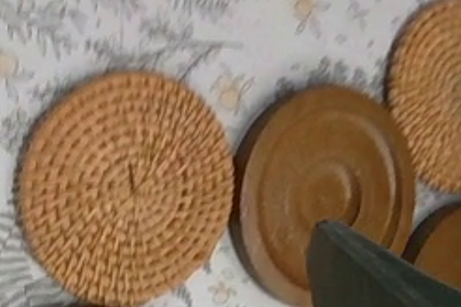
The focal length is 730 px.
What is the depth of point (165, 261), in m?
0.32
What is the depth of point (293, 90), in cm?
35.0
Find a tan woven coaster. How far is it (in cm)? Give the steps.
Pixel: (128, 169)
Opposite edges: (45, 268), (207, 107)
Apparent size = √((207 - 45)² + (268 - 107)²) = 228 px
True size ≈ 9.7 cm
Distance from the camera = focal length × true size / apparent size = 730 × 9.7 / 228 = 31.1 cm
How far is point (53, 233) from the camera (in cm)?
29.0
